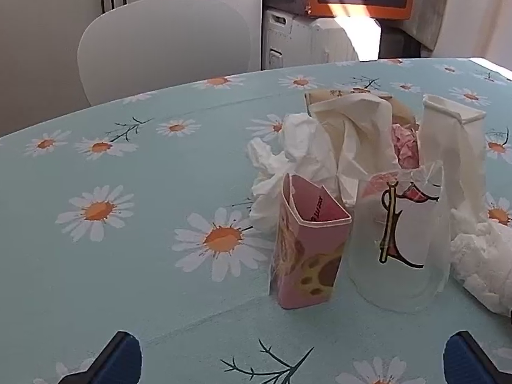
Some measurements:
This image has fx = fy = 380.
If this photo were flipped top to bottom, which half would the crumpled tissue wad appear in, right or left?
right
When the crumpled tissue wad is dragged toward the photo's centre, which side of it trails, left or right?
right
